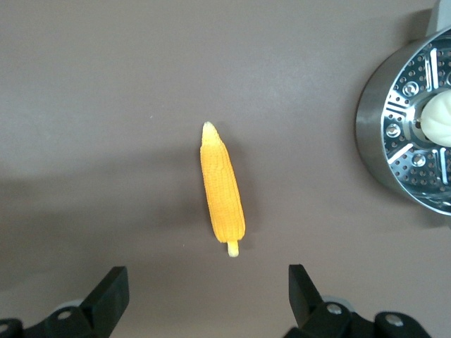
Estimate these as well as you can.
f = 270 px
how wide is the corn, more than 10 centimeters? Nope
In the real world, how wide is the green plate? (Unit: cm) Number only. Not found
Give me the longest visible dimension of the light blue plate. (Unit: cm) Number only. No light blue plate visible
